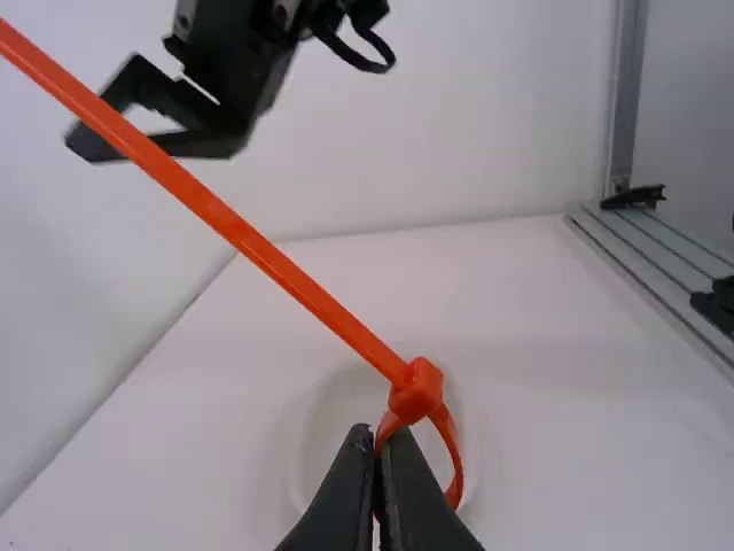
Prompt: What distance is the surface at (509, 180) from the camera at?
A) 174.3 centimetres
B) 88.9 centimetres
Response: B) 88.9 centimetres

Prompt: What is the Euclidean distance between the surface at (336, 488) and the surface at (555, 456)?
A) 36.4 centimetres
B) 24.5 centimetres
Response: A) 36.4 centimetres

Prompt: What distance is the surface at (384, 386) from the camera at?
A) 47.1 centimetres
B) 69.6 centimetres
C) 151.7 centimetres
D) 102.7 centimetres
Response: A) 47.1 centimetres

